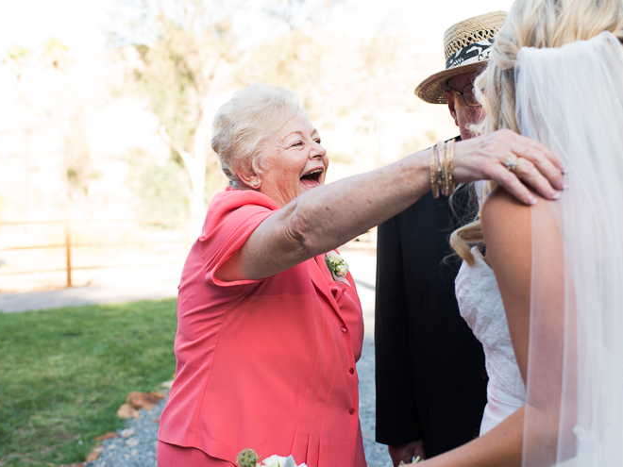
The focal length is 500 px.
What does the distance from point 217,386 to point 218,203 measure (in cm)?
70

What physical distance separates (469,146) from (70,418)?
503 centimetres

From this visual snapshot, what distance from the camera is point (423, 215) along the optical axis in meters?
2.49

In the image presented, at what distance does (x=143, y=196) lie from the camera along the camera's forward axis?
3652 centimetres

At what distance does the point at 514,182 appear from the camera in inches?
44.6

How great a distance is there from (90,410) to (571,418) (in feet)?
16.5

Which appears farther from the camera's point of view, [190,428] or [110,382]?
[110,382]

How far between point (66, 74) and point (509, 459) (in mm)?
34915

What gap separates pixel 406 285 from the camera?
249 cm

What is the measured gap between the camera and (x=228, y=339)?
1.89 m

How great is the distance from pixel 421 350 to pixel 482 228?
128 centimetres

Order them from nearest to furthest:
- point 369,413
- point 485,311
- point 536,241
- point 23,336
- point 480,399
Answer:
point 536,241, point 485,311, point 480,399, point 369,413, point 23,336

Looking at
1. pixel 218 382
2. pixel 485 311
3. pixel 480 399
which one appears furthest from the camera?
pixel 480 399

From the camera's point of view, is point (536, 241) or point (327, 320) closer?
point (536, 241)

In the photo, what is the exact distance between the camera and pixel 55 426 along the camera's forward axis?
4725 millimetres

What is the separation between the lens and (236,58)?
68.6 feet

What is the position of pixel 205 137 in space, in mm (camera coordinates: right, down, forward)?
(-4824, -4372, 22615)

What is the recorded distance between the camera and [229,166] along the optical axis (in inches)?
88.9

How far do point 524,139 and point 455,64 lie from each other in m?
1.47

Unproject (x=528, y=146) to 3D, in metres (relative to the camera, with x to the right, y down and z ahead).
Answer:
(0.51, -0.20, 1.18)

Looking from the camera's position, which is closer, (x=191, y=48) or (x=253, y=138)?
(x=253, y=138)

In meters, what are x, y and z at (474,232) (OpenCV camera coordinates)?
(0.53, 0.00, 1.64)

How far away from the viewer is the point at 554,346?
3.80 feet
